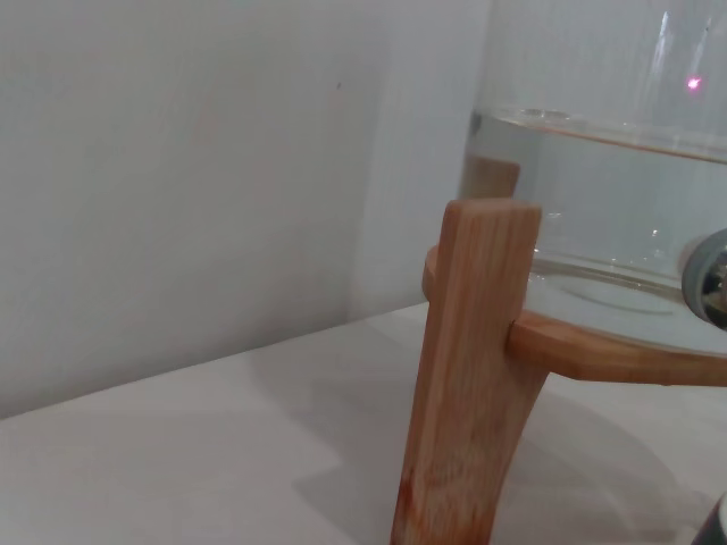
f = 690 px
Does the camera see the point at (130, 453) at a greater distance than the wooden stand seen at (471, 375)? Return JSON.

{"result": true}

If you measured from the camera, would the point at (531, 503) or the point at (273, 63) be closer? Return JSON.

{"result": "point at (531, 503)"}

What is the distance between the camera and the point at (44, 335) (centimeters)? Return JSON.

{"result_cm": 32.9}

how far away is the point at (116, 127) from the wooden stand seen at (471, 375)
(in centimeters) Return JSON.

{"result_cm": 19.9}

Who's farther from the camera here, the point at (116, 127) or the point at (166, 315)? Return JSON.

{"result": "point at (166, 315)"}

